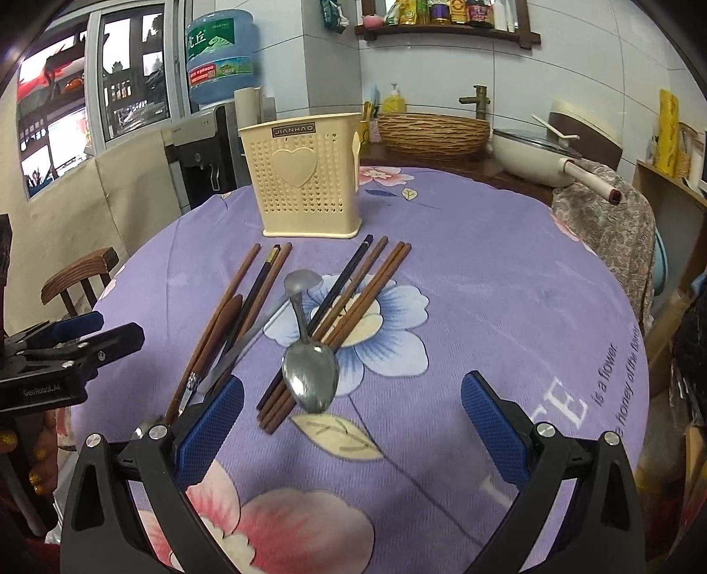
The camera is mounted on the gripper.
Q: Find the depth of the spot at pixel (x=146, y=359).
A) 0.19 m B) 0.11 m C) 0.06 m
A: A)
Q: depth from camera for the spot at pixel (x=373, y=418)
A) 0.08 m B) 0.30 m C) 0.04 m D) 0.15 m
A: D)
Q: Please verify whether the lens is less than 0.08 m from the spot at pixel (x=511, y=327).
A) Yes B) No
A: B)
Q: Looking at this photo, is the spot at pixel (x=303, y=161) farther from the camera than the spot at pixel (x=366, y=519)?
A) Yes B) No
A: A)
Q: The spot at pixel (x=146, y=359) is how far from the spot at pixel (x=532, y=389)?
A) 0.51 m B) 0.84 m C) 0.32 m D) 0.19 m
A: C)
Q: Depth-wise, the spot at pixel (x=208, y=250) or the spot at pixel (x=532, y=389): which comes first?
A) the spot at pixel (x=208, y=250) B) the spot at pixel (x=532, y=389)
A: B)
